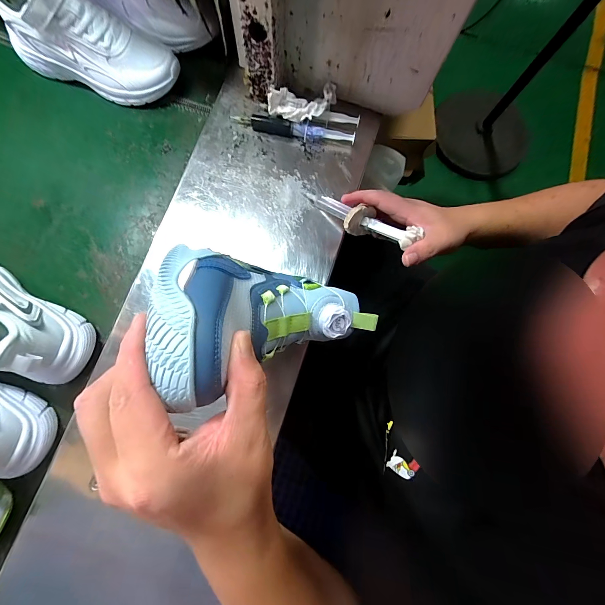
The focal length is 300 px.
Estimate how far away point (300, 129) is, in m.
0.420
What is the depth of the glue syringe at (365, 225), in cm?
36.5
